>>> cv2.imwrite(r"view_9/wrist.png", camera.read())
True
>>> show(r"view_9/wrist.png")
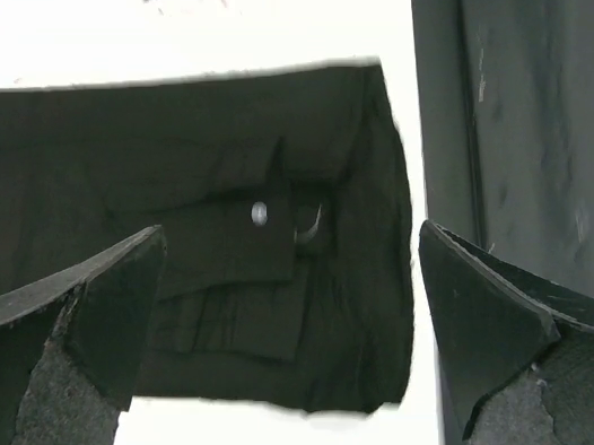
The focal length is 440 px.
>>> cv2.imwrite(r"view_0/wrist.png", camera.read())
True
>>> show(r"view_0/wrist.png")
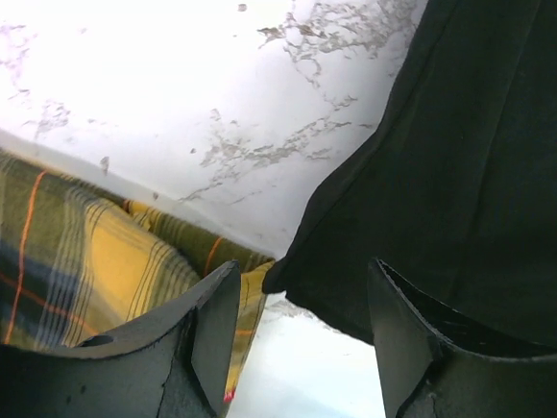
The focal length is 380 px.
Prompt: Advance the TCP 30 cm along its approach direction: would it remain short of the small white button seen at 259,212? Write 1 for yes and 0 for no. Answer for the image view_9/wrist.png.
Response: 0

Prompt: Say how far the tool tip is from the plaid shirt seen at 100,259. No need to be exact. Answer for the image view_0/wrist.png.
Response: Approximately 13 cm

